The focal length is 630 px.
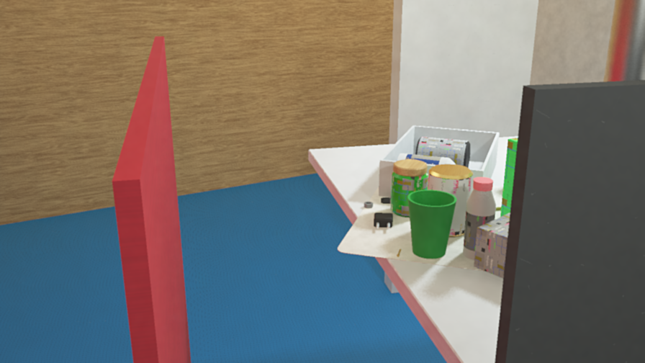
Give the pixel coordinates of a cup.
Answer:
(430, 222)

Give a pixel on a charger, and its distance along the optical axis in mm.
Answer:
[383, 220], 1098 mm

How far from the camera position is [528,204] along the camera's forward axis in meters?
0.551

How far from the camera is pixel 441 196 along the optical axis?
100.8 centimetres

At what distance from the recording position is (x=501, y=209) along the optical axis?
1128 mm

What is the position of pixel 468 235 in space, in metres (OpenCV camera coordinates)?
(0.228, 0.084, 0.977)

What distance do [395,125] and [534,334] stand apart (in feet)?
6.260

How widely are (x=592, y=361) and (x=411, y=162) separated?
0.577 m

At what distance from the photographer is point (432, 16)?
233.3cm

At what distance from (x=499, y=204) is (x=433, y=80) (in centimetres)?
128.1

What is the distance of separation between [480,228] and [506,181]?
0.205 m

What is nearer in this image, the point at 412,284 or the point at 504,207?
the point at 412,284

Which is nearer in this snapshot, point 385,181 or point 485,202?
point 485,202

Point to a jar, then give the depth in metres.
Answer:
(406, 184), 1.122 metres

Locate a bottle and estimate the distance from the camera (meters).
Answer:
(478,212), 0.956 meters

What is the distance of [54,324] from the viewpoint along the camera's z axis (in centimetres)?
245.9

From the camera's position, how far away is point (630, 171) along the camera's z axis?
0.563m

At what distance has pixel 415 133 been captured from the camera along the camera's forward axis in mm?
1497

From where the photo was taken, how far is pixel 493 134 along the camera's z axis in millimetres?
1433

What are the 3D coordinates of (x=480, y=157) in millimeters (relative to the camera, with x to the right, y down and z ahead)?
(368, -56, 1460)
